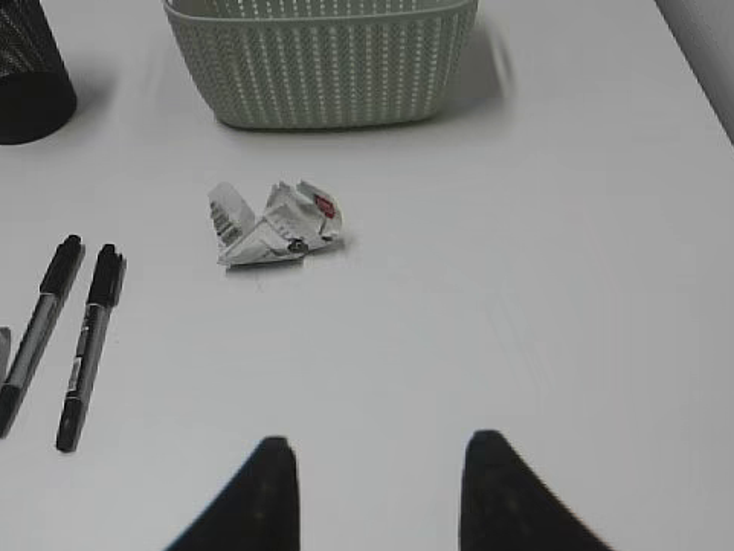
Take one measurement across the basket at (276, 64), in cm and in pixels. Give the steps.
Actual size: about 17.4 cm
Opposite edges: (186, 64), (457, 64)
Apparent size = 457 - 186 = 271 px
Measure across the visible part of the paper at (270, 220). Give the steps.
Actual size: about 7.6 cm
Opposite edges: (214, 227), (340, 212)
Apparent size = sqrt((340 - 214)^2 + (227 - 212)^2) = 127 px
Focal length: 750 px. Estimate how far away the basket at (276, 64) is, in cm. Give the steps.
Depth = focal length * actual size / apparent size = 750 * 17.4 / 271 = 48.2 cm
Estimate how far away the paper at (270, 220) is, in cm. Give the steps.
Depth = focal length * actual size / apparent size = 750 * 7.6 / 127 = 44.9 cm
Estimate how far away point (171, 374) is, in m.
0.397
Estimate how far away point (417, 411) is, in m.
0.380
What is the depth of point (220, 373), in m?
0.396
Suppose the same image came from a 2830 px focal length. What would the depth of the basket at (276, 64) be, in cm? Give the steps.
Depth = focal length * actual size / apparent size = 2830 * 17.4 / 271 = 181.7 cm
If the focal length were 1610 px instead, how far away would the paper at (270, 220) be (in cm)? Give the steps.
Depth = focal length * actual size / apparent size = 1610 * 7.6 / 127 = 96.3 cm
